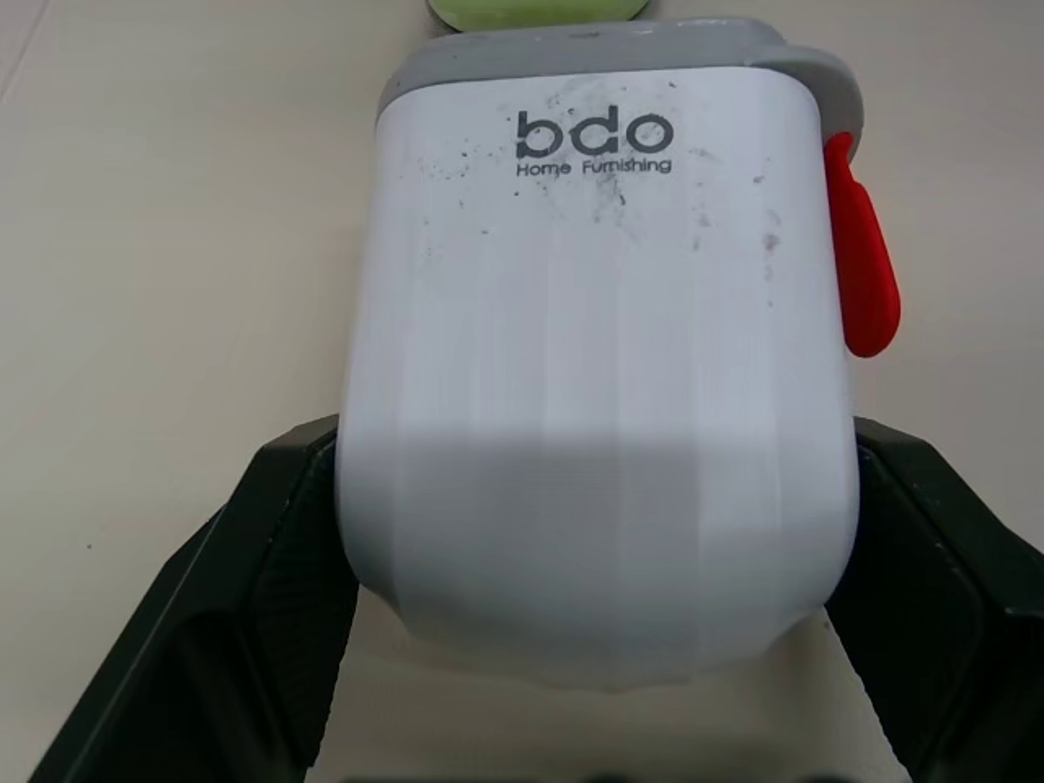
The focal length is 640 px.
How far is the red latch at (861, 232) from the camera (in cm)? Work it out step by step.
Physical span ≈ 3.2 cm
Opposite edges: (849, 133), (877, 354)
Apparent span = √((877 - 849)² + (354 - 133)²) = 223 px
Distance from the camera = focal length · physical span / apparent span = 640 · 3.2 / 223 = 9.2 cm
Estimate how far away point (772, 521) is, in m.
0.064
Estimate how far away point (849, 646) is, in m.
0.077
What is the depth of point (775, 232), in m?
0.075
